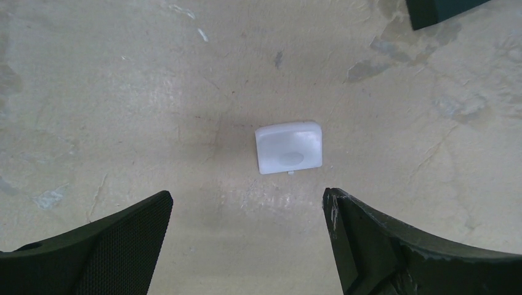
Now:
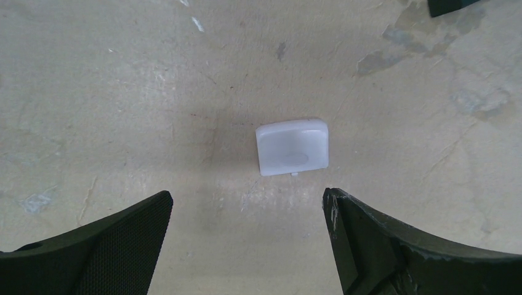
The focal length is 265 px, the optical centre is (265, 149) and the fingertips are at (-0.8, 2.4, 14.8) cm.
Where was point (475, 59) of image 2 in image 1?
[454, 67]
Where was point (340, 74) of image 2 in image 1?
[332, 81]
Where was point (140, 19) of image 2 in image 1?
[151, 30]
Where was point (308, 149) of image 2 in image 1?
[303, 149]
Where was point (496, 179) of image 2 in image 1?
[477, 178]
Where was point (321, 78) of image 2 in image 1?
[314, 84]
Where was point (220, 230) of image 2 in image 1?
[221, 226]
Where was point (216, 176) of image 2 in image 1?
[218, 174]
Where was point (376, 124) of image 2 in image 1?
[366, 127]
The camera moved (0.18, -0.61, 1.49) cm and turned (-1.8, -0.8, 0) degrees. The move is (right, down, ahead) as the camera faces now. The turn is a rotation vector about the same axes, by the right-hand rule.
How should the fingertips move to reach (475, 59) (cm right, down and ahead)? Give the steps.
In image 1: (454, 67)
Lens distortion: small
Without the rotation = (454, 67) rotated by (1.8, 0.8, 0) degrees = (462, 57)
Parallax in x = 462 - 475 = -13 px
Pixels from centre = 462 - 265 = 197 px
Depth = (focal length * move right - pixels from centre * move ahead) / parallax = (265 * 0.18 - 197 * 1.49) / (-13) = (47.7 - 293.53) / (-13) = -245.83 / (-13) = 18.9 cm
Right of the camera ≈ 15.2 cm
Down from the camera ≈ -6.6 cm
From the fingertips = (right, down, depth) - fingertips = (15.2, -6.6, 18.9) - (-0.8, 2.4, 14.8) = (16.0, -9.0, 4.1) cm
Between the fingers? no
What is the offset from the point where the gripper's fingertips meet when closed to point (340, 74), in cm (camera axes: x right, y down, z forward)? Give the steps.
In image 1: (332, 81)
Lens distortion: small
Without the rotation = (332, 81) rotated by (1.8, 0.8, 0) degrees = (337, 72)
Parallax in x = 337 - 340 = -3 px, too small to triangulate
Depth ≈ 17.6 cm
Right of the camera = (x - centre x) * depth / focal length = (340 - 265) * 17.6 / 265 = 5.0 cm
Down from the camera = (y - centre y) * depth / focal length = (74 - 149) * 17.6 / 265 = -5.0 cm
From the fingertips = (right, down, depth) - fingertips = (5.0, -5.0, 17.6) - (-0.8, 2.4, 14.8) = (5.8, -7.4, 2.8) cm
Between the fingers? no
